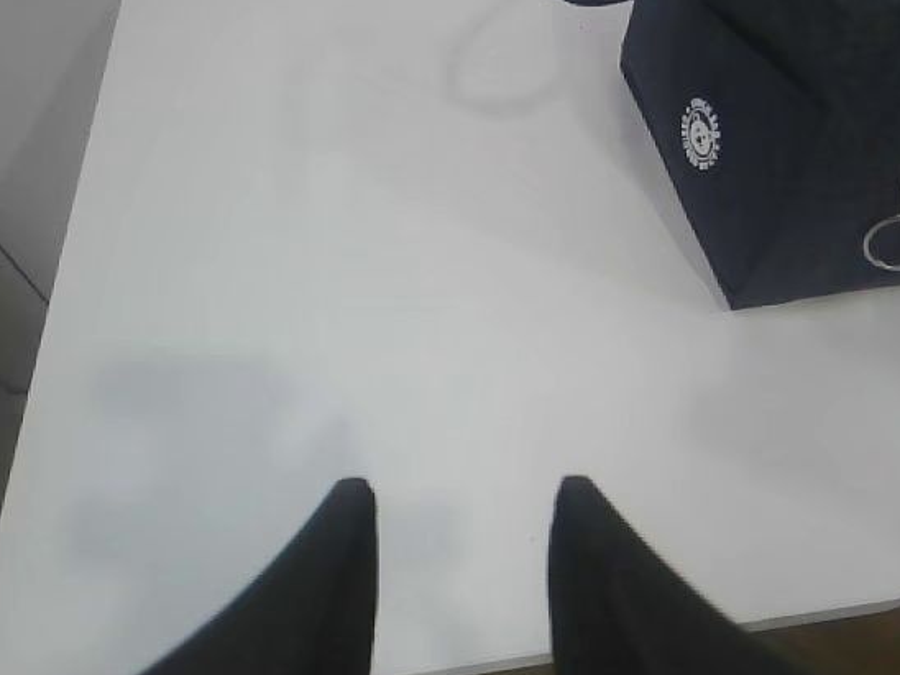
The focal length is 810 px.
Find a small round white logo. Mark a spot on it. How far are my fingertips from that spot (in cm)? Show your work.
Where the fingertips would meet: pixel (464, 560), depth ≈ 12.0 cm
Small round white logo: pixel (708, 133), depth ≈ 36.3 cm
Forward = object depth − fingertip depth = 36.3 − 12.0 = 24.3 cm
Right of the fingertips ≈ 11.4 cm
Down from the fingertips ≈ -11.9 cm
Straight-line distance = √(forward² + right² + down²) = √(24.3² + 11.4² + (-11.9)²) = 29.4 cm
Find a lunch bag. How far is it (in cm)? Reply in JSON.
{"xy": [808, 117], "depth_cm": 30.1}
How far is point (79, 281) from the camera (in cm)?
45.2
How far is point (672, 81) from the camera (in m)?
0.39
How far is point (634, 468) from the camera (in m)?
0.35
